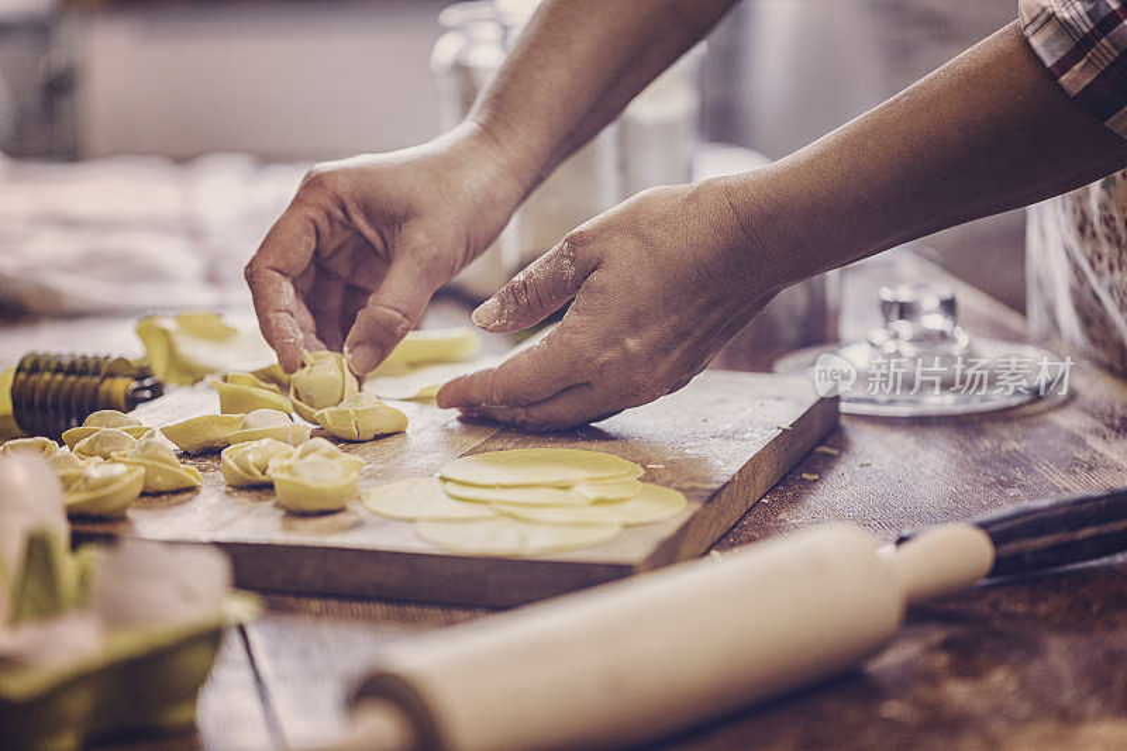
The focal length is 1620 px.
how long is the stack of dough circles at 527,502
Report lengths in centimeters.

12.3 cm

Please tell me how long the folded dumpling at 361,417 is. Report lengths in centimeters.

4.2 cm

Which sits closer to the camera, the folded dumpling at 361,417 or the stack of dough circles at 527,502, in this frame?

The stack of dough circles

